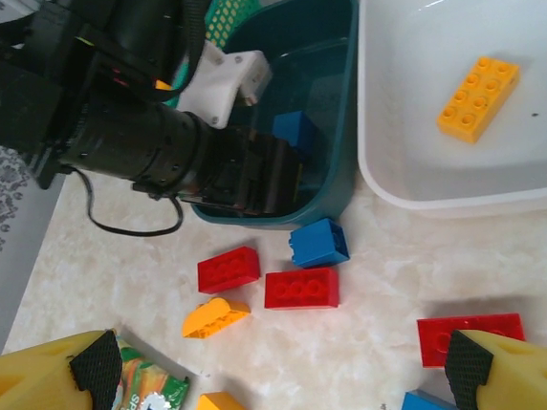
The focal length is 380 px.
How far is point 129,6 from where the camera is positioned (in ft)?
0.623

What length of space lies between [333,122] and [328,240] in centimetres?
13.5

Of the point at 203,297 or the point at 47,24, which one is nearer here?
the point at 47,24

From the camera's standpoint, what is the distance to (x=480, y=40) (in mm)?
323

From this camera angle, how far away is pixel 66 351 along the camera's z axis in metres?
0.078

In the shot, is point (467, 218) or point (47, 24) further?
point (467, 218)

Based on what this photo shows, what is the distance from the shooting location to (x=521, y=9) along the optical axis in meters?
0.312

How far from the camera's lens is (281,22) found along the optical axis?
0.412m

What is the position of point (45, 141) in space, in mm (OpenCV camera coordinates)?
(-112, -31, 186)

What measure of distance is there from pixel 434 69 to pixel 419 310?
0.707 feet

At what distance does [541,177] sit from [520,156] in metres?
0.022

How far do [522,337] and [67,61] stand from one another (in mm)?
298

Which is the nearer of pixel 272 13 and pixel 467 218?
pixel 467 218

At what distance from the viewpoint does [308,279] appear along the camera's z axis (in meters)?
0.321

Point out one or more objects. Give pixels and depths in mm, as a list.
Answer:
- white tub [387, 165]: 315 mm
- loose blue brick [318, 241]: 316 mm

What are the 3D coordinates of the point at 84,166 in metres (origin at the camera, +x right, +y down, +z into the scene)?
(-0.105, -0.021, 0.211)

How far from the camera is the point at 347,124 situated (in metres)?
0.308

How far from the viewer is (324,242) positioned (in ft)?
1.026
